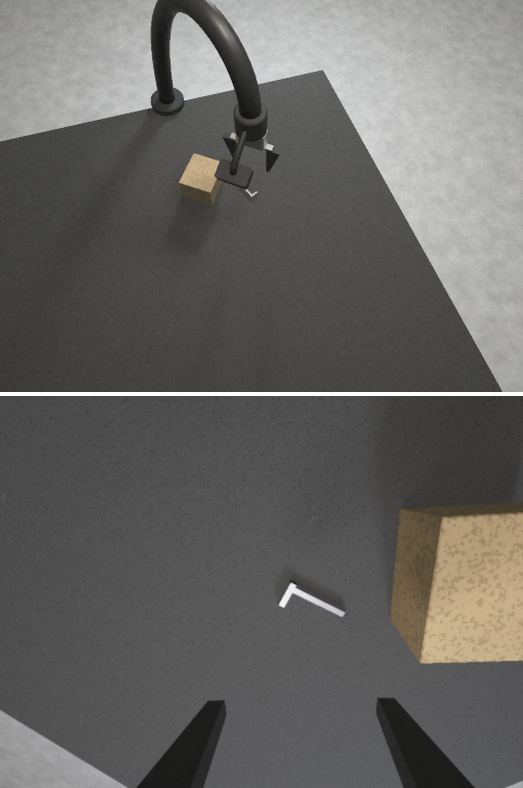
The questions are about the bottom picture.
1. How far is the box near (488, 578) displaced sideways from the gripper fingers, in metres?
0.103 metres right.
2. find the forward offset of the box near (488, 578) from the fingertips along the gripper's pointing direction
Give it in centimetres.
4.1 centimetres.
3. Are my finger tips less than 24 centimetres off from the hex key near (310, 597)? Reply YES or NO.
YES.
